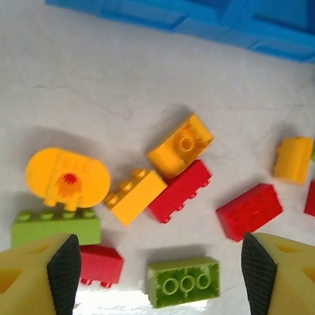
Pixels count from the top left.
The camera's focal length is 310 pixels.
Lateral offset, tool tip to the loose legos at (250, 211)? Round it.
9 centimetres right
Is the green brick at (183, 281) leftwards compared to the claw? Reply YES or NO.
NO
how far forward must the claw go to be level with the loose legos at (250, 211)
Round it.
17 centimetres
